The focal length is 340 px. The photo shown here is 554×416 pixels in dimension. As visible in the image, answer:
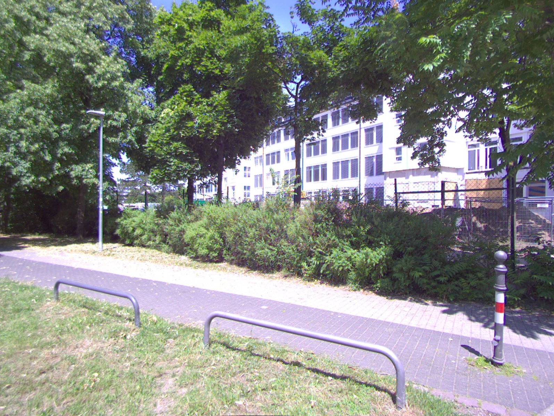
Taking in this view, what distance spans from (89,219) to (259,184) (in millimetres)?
57094

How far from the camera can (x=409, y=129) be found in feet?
25.5

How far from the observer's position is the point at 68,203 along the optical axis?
20.4 m

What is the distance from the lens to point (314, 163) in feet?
191

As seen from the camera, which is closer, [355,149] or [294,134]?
[294,134]

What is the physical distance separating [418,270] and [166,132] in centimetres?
827

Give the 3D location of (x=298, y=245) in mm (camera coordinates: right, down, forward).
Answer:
(465, 792, 7476)

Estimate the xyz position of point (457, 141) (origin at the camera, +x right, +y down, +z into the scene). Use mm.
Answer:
(19625, -6873, 38308)

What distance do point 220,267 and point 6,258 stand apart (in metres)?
6.46

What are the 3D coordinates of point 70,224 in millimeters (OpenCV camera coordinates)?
(-11472, 877, 18282)

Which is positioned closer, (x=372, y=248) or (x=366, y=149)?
(x=372, y=248)

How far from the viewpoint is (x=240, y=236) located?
8.51 metres

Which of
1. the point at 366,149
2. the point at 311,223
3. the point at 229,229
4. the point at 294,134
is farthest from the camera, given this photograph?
the point at 366,149

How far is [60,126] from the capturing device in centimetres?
1308

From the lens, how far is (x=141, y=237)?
481 inches

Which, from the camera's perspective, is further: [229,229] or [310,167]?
[310,167]

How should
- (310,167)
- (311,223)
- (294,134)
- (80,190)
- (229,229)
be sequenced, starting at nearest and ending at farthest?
1. (311,223)
2. (229,229)
3. (294,134)
4. (80,190)
5. (310,167)

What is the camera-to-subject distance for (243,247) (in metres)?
8.75

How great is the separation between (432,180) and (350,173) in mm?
15822

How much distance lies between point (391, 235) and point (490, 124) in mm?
3279

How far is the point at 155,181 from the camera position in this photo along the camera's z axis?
35.6ft

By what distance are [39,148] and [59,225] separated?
7027 mm

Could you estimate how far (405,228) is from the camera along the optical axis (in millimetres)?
7007
